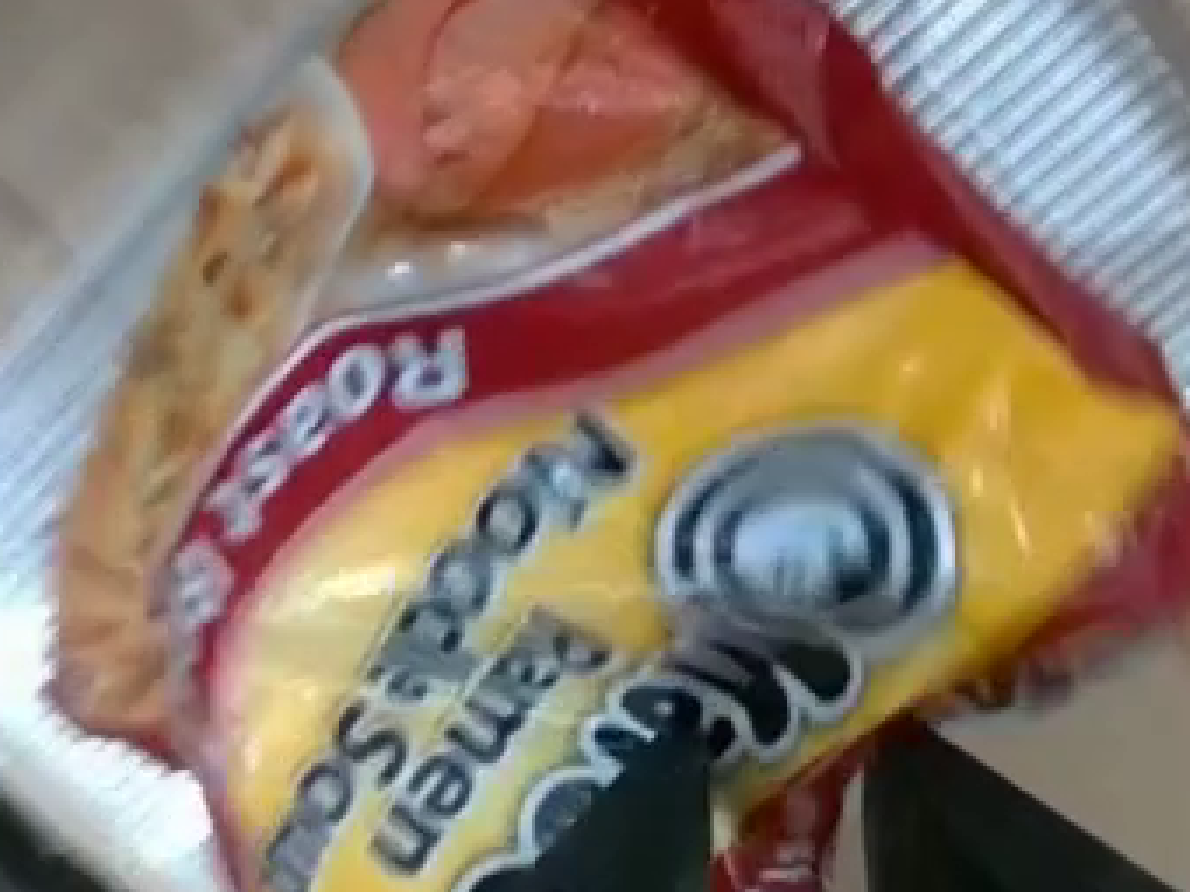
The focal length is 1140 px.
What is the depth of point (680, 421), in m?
0.10
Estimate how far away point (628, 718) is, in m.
0.10
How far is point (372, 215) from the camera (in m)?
0.11
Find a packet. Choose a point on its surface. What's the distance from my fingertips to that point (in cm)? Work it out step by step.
Where the fingertips would meet: at (779, 771), depth ~ 10.9 cm
Packet: at (631, 439), depth ~ 9.8 cm
Ahead = object depth - fingertip depth = 9.8 - 10.9 = -1.1 cm
Right of the fingertips ~ -1.4 cm
Down from the fingertips ~ -3.0 cm
Distance = sqrt(ahead**2 + right**2 + down**2) = sqrt((-1.1)**2 + (-1.4)**2 + (-3.0)**2) = 3.5 cm
